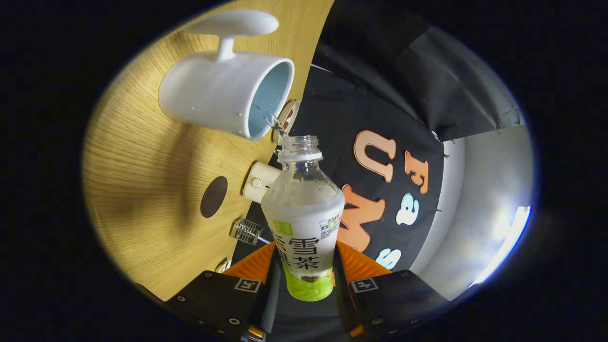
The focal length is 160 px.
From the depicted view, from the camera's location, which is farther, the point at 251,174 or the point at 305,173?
the point at 251,174

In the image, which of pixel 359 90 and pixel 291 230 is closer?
pixel 291 230

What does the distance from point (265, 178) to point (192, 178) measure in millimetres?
250

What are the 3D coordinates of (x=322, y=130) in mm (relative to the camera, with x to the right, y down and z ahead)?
(75, -275, 774)

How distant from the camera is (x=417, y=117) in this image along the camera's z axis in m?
0.919

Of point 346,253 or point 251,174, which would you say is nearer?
point 346,253

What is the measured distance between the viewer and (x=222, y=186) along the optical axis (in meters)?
0.311

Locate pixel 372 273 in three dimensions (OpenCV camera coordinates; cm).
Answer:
(4.4, 7.6, 8.0)

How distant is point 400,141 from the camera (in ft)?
2.935

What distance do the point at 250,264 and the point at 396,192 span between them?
0.943 metres

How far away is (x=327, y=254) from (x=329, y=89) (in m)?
0.979

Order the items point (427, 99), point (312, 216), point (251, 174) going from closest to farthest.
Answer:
point (312, 216)
point (251, 174)
point (427, 99)

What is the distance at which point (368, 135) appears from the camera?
2.733 ft

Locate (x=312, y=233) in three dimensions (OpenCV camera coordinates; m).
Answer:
(0.003, 0.041, 0.093)

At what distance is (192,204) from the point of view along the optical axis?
8.28 inches

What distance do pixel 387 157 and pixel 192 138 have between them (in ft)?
3.082

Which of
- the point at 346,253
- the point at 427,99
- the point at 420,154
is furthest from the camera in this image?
the point at 420,154

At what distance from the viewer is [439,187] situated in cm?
99.9

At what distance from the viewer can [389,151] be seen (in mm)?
858

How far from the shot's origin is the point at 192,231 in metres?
0.223

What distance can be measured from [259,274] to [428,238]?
1.514 metres

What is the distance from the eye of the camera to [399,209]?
832 mm
